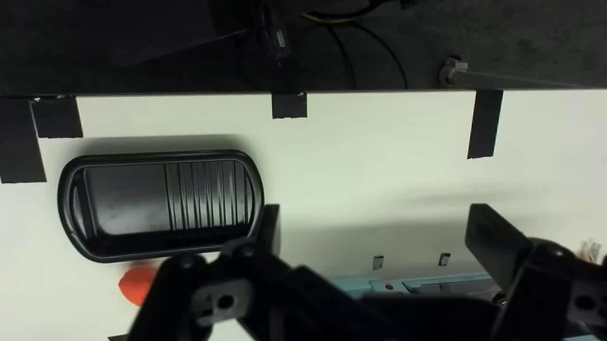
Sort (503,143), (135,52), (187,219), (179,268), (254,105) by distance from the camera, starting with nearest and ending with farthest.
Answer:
1. (179,268)
2. (135,52)
3. (254,105)
4. (187,219)
5. (503,143)

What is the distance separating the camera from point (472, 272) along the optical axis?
689mm

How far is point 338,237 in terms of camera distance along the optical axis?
0.590 meters

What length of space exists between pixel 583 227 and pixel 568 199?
0.093 metres

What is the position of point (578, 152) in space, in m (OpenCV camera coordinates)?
(0.499, -0.033, 0.637)

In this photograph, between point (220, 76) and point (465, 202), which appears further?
point (220, 76)

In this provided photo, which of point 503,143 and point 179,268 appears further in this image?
point 503,143

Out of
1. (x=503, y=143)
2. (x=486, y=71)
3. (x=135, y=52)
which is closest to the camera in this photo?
(x=135, y=52)

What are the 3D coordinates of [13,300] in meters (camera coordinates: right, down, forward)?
(-0.427, 0.189, 0.508)

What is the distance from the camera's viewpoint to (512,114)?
0.578 meters

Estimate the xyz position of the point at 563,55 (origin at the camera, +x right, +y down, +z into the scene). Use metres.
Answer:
(1.104, -0.497, 1.492)

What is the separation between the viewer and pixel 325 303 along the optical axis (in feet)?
0.279

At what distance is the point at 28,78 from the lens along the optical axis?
45.14 inches

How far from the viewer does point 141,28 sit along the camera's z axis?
1.356 ft

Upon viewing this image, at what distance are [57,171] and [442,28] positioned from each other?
1345 mm

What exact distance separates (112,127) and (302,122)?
25.5 cm

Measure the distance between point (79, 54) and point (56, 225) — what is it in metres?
0.904

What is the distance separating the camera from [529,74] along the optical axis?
58.65 inches

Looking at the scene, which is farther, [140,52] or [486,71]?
[486,71]

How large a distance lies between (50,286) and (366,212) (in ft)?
1.617

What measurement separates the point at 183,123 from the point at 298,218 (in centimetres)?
22.7

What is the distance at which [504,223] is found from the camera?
0.134m

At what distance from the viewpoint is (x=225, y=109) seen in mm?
481
